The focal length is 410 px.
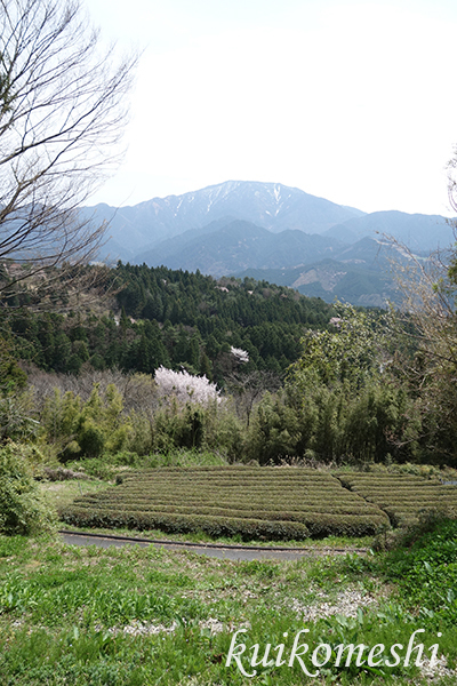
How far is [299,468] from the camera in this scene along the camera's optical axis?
13969 millimetres

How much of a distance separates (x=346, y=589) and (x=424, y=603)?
1.03m

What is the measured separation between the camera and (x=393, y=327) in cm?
796

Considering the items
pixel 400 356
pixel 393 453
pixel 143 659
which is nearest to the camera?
pixel 143 659

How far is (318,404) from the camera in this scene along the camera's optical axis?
54.3ft

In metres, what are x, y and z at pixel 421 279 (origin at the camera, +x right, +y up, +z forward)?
(3.50, 1.15, 7.36)

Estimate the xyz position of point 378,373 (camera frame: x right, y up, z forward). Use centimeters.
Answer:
(645, -130, 1738)

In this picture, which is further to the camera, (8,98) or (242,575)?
(242,575)

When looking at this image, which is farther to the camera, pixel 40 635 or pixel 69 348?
pixel 69 348

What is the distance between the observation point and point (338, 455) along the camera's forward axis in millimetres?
15922

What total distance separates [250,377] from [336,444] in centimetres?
2425

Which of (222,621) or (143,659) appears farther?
(222,621)

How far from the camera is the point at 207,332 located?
54.0 meters

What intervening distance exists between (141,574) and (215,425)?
12520 mm

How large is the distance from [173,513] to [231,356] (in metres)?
37.4

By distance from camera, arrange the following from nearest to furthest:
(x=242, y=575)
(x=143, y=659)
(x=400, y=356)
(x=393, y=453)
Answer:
(x=143, y=659) < (x=242, y=575) < (x=400, y=356) < (x=393, y=453)

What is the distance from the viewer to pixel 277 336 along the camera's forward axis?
48.1 metres

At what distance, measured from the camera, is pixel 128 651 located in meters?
3.52

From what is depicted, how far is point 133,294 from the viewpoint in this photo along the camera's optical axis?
56.8 meters

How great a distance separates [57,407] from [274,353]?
30.7 m

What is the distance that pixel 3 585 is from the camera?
477cm

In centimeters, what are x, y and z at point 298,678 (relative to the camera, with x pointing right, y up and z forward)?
(53, -254, 307)

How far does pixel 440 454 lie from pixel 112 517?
11404 mm
